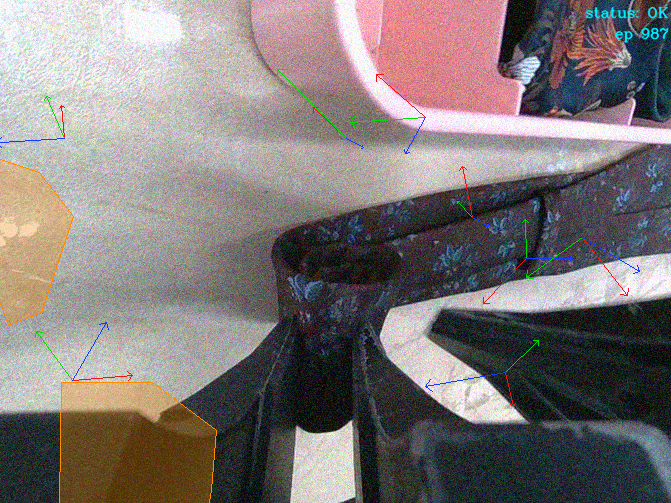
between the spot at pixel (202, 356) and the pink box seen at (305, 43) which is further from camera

spot at pixel (202, 356)

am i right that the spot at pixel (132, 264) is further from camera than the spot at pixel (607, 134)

yes

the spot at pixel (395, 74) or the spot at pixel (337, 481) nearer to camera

spot at pixel (395, 74)

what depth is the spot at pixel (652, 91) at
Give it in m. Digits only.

0.15

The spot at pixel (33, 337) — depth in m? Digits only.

0.15

